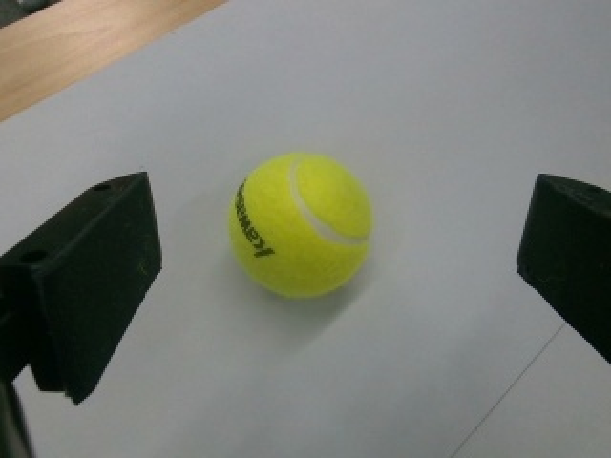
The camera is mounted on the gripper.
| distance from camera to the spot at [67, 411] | 18.7 cm |
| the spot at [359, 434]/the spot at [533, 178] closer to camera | The spot at [359, 434] |
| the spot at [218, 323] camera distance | 20.6 cm |
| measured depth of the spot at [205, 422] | 18.8 cm |
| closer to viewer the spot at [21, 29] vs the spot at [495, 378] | The spot at [495, 378] |
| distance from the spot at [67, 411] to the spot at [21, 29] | 28.2 cm |
